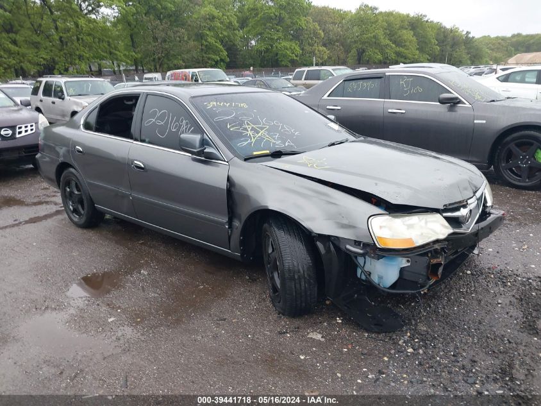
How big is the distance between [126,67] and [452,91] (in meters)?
49.3

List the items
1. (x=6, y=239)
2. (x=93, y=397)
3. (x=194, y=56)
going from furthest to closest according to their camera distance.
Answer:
1. (x=194, y=56)
2. (x=6, y=239)
3. (x=93, y=397)

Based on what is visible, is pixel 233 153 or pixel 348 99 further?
pixel 348 99

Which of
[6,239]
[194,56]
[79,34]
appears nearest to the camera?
[6,239]

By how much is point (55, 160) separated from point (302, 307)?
147 inches

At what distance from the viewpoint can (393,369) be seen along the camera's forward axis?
2.60 meters

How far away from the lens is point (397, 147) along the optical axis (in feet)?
12.7

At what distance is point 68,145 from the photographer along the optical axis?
4.91 metres

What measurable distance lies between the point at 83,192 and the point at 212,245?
2072 millimetres

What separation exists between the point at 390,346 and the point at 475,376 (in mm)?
523

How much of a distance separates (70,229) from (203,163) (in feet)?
8.49

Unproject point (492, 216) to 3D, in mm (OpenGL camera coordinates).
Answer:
(1687, -103, -3264)

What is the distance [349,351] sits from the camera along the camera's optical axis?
2787 mm

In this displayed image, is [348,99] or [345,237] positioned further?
[348,99]

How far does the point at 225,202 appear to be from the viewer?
3.40 meters

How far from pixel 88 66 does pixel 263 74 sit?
18.0m

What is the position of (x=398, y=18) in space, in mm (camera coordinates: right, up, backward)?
(22272, 32036, -74861)

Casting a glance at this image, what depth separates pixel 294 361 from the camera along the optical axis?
8.95 feet

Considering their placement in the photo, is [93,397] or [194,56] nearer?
[93,397]

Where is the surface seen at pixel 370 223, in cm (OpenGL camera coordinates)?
(62, -13, -269)

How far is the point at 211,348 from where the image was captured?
290 centimetres

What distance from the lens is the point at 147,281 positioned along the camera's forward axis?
3.89 meters

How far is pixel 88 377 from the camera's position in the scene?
8.74 feet
